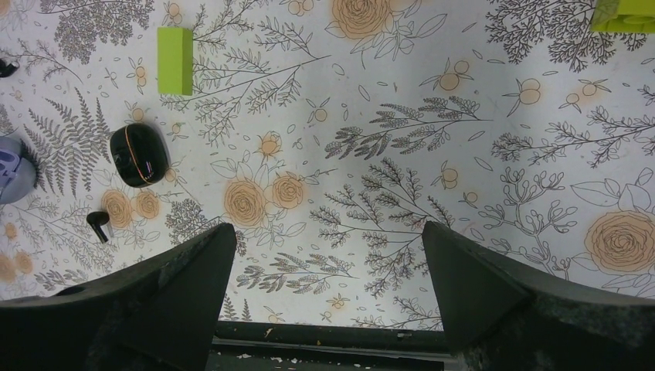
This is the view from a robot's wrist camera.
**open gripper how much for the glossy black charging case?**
4.3 centimeters

